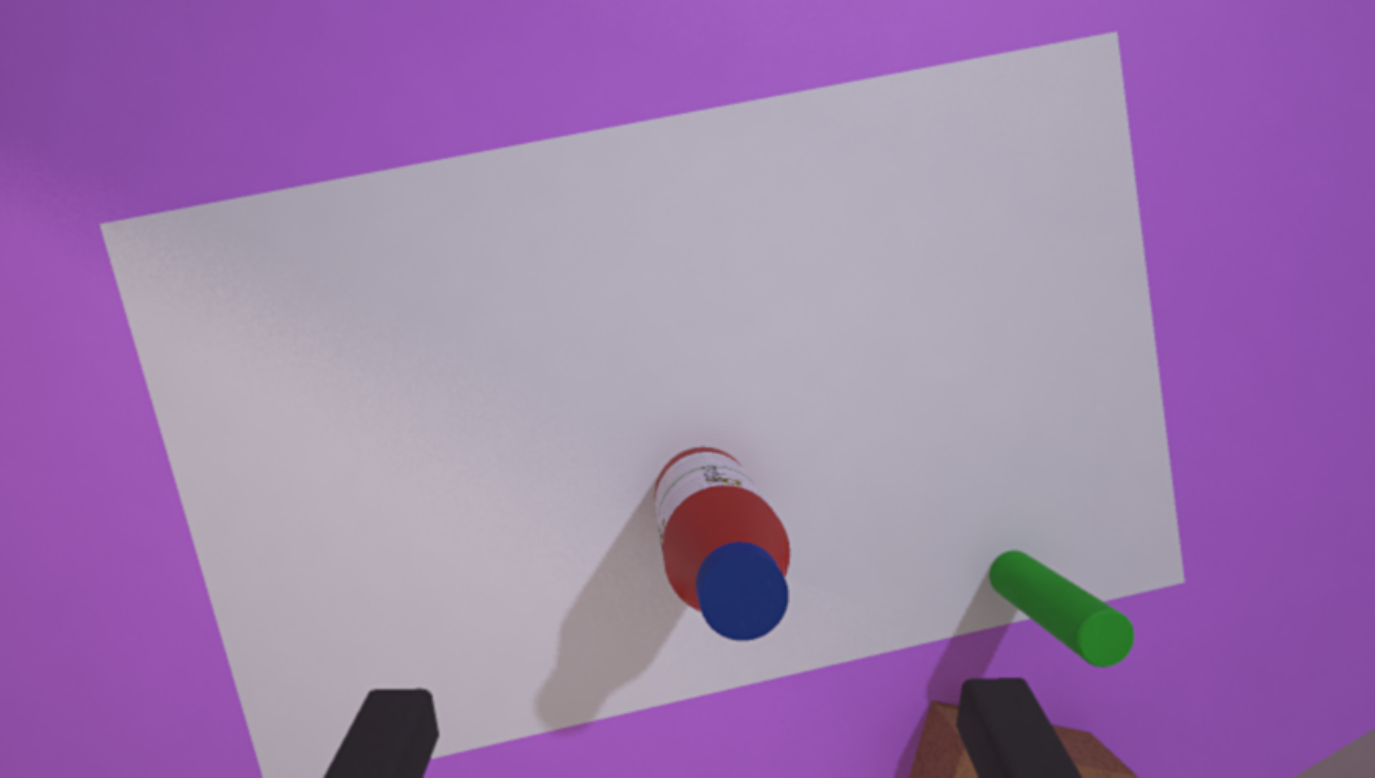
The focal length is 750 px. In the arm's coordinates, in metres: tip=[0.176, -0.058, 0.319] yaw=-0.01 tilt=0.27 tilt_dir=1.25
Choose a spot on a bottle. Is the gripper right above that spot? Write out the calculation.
Bottle: pixel (722, 543)
Where the gripper would land: (648, 429)
Gap right in the picture ≈ 0.022 m
Gap up in the picture ≈ -0.022 m
Picture right, in the arm's axes = (cos(yaw), sin(yaw)) = (cos(-0.01), sin(-0.01)) = (1.000, -0.010)
Picture up, in the arm's axes = (-sin(yaw), cos(yaw)) = (0.010, 1.000)
Move = gap right × picture right + gap up × picture up = 0.022 × (1.000, -0.010) + (-0.022) × (0.010, 1.000) = (0.022, -0.022) m
Target = tip + move = (0.176, -0.058) + (0.022, -0.022) = (0.198, -0.080) m
Distance to move = √(0.022² + (-0.022)²) = 0.031 m
Lined up (within 0.02 m)? 0.031 ≥ 0.02, so no
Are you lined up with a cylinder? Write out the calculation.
Cylinder: pixel (1062, 608)
Where the gripper would land: (648, 429)
Gap right in the picture ≈ 0.182 m
Gap up in the picture ≈ -0.077 m
Picture right, in the arm's axes = (cos(yaw), sin(yaw)) = (cos(-0.01), sin(-0.01)) = (1.000, -0.010)
Picture up, in the arm's axes = (-sin(yaw), cos(yaw)) = (0.010, 1.000)
Move = gap right × picture right + gap up × picture up = 0.182 × (1.000, -0.010) + (-0.077) × (0.010, 1.000) = (0.181, -0.079) m
Target = tip + move = (0.176, -0.058) + (0.181, -0.079) = (0.357, -0.137) m
Distance to move = √(0.181² + (-0.079)²) = 0.197 m
Lined up (within 0.02 m)? 0.197 ≥ 0.02, so no
